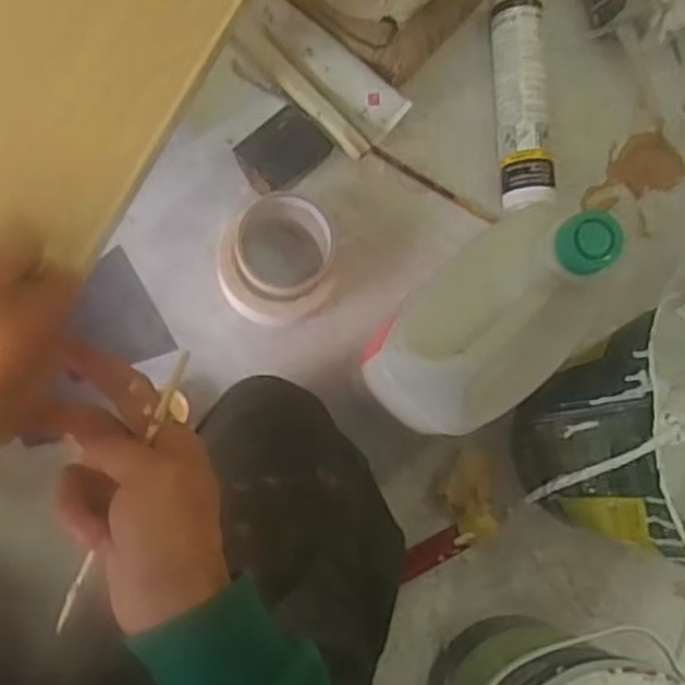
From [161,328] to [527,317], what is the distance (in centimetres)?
33.8

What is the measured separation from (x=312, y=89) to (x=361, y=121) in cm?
5.5

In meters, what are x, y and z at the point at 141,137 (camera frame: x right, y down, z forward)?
(-0.099, -0.100, 0.398)

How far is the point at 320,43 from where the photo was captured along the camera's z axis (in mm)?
773

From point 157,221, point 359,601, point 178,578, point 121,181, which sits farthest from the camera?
point 157,221

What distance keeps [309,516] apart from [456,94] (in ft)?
1.47

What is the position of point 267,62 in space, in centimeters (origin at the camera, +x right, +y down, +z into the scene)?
(-7.1, -26.3, 77.5)

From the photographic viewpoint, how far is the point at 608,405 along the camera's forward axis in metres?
0.64

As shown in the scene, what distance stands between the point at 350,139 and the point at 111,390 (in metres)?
0.43

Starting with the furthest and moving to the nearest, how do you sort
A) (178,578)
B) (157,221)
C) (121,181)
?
(157,221)
(121,181)
(178,578)

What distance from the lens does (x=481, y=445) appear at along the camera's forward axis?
75.0cm

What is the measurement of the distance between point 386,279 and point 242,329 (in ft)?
0.49

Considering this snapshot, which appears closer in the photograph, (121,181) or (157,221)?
(121,181)

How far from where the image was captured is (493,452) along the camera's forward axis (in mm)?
757

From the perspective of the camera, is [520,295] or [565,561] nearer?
[520,295]

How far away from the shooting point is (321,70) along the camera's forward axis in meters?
0.78

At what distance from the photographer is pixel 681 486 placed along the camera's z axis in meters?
0.76

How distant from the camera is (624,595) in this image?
2.513 feet

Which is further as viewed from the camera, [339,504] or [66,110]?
[339,504]

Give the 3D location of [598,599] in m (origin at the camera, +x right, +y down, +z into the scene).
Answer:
(0.237, 0.239, 0.761)

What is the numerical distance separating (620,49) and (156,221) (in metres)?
0.48

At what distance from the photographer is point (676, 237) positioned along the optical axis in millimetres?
815

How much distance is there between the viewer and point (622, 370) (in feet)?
2.02
